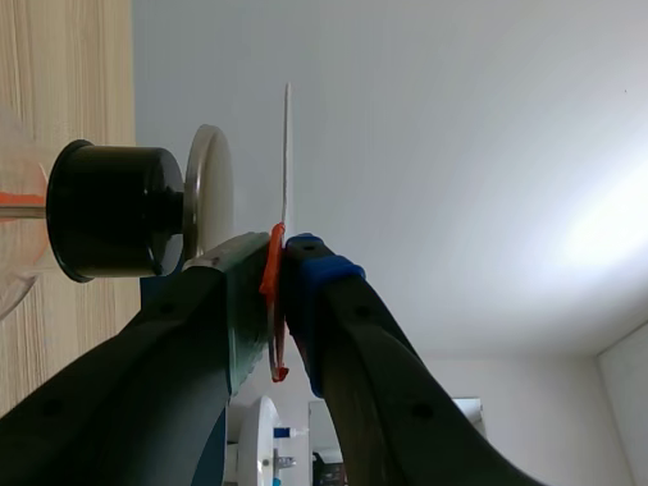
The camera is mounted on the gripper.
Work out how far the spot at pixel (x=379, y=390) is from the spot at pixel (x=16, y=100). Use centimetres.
30.3
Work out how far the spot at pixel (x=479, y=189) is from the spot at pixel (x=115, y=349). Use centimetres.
164.3
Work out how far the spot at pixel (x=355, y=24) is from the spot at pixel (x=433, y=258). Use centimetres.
109.2
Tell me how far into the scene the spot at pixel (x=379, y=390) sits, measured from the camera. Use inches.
2.7
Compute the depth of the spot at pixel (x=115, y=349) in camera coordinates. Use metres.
0.074
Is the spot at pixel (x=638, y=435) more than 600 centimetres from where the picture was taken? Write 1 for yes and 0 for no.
0
